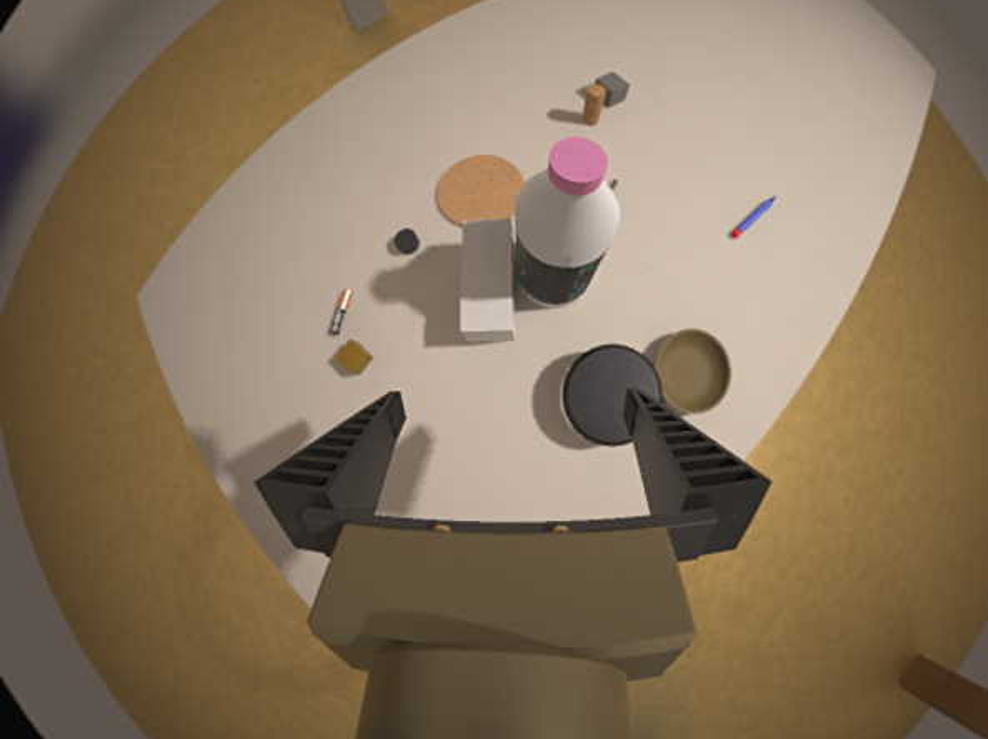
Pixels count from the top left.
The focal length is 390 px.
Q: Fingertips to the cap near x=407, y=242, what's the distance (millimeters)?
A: The fingertips are 236 millimeters from the cap near x=407, y=242.
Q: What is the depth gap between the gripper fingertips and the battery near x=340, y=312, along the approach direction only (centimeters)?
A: That'd be 17.0 centimeters.
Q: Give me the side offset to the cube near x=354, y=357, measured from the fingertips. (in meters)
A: Should be 0.149 meters left.
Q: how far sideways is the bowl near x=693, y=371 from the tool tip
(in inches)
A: Estimate: 6.4 inches right.
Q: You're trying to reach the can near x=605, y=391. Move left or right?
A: It's right for the can near x=605, y=391.
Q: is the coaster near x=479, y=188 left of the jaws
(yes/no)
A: Yes.
